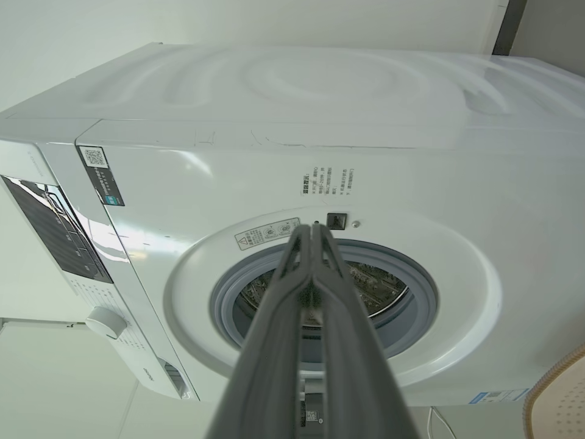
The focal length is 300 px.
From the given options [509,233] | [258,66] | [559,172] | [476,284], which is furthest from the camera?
[258,66]

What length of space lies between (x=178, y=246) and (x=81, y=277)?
0.172 metres

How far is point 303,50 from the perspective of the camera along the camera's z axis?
2.052 ft

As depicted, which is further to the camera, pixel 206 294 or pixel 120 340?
pixel 120 340

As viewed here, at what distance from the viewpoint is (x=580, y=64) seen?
1.700ft

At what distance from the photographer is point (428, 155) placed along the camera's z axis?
263 mm

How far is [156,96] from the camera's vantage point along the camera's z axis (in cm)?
36.0

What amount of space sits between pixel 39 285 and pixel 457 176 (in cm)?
161.5

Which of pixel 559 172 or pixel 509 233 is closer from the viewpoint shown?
pixel 559 172

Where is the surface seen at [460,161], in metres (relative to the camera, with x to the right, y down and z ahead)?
(0.154, -0.053, 0.266)

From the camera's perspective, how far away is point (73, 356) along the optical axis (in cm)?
136.2

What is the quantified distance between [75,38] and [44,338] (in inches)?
54.76

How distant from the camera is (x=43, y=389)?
1.250 metres

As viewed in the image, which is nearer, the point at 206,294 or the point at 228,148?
the point at 228,148

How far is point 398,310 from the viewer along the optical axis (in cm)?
55.0

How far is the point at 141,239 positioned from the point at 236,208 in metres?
0.122

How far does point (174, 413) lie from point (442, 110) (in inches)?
53.49

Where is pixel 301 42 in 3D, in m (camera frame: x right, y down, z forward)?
(0.021, -0.434, 0.726)

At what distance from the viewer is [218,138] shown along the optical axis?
274mm

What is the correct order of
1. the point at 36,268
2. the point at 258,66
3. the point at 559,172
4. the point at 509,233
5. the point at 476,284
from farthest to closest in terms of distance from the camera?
the point at 36,268, the point at 258,66, the point at 476,284, the point at 509,233, the point at 559,172

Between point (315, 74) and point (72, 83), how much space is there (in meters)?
0.331

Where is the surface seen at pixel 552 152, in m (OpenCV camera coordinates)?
(0.241, -0.063, 0.260)

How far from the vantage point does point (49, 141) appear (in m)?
0.274
